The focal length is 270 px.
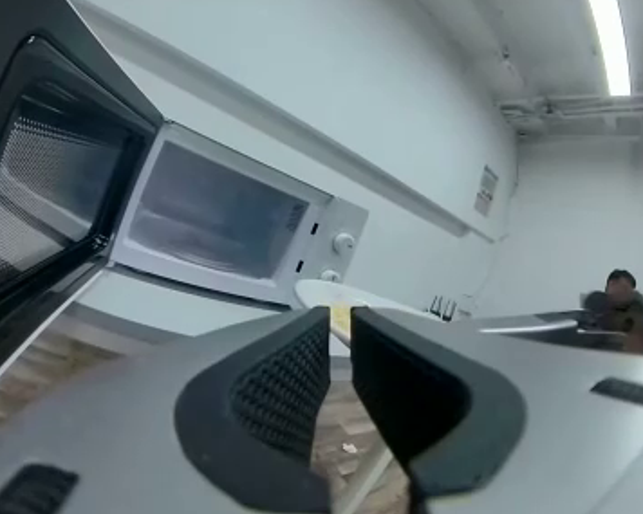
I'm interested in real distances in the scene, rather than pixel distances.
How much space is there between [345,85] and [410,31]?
0.91 meters

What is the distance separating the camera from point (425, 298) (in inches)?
115.00

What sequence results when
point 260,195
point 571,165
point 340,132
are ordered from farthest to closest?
point 571,165
point 340,132
point 260,195

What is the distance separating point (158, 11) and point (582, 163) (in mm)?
4521

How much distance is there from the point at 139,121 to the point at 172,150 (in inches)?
7.43

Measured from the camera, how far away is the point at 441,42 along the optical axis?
1.87m

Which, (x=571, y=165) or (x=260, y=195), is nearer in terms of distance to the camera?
(x=260, y=195)

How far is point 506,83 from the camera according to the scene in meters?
2.22

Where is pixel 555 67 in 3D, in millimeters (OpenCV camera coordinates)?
(2484, -1792, 1816)

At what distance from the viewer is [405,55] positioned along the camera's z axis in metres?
1.73

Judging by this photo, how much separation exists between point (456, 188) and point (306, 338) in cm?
288.7

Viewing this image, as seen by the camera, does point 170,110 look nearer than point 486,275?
Yes

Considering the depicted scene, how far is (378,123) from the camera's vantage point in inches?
71.79

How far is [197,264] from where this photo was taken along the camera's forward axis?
0.45 metres

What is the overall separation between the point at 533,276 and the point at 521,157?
1.68 metres

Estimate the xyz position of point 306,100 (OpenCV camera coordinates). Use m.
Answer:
(-0.103, -0.969, 1.501)

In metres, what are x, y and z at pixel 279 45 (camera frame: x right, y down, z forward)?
(-0.270, -1.235, 1.287)

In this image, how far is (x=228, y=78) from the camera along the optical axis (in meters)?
1.24

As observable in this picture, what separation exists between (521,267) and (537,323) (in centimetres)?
382.9

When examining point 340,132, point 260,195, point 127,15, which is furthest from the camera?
point 340,132

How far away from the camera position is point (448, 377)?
68mm

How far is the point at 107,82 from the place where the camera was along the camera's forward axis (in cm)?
13.9
